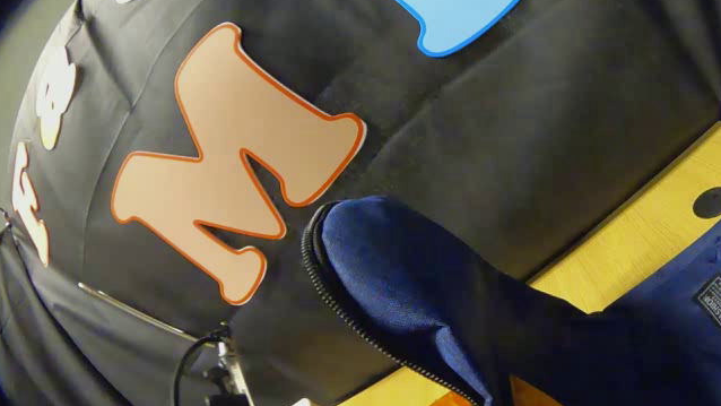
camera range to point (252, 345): 60.6cm
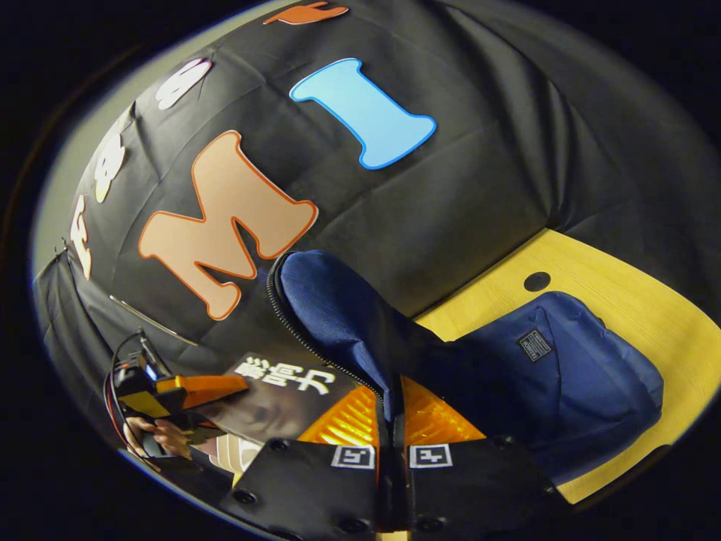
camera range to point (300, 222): 42.2cm
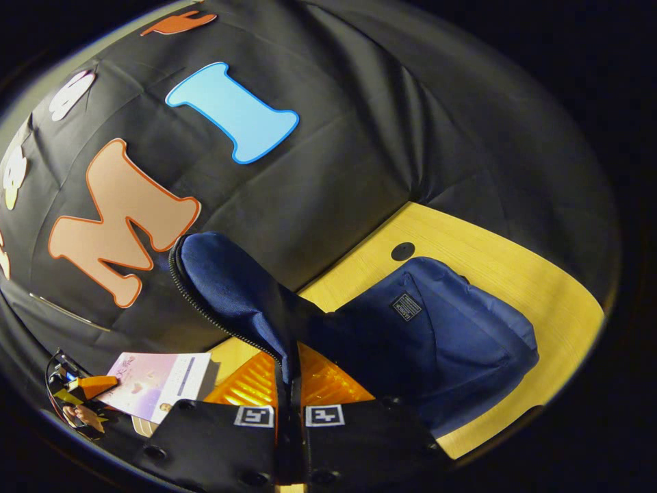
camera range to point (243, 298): 10.6cm
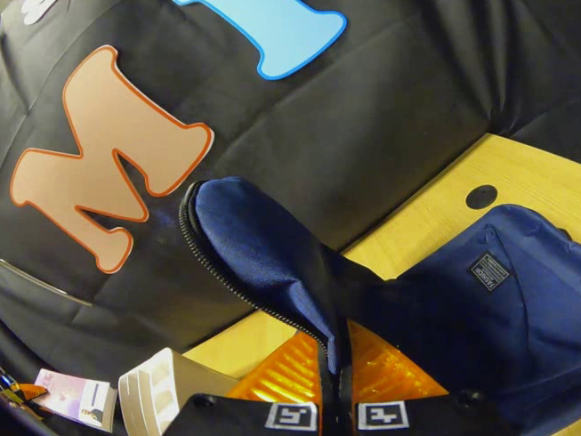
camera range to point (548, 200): 26.2cm
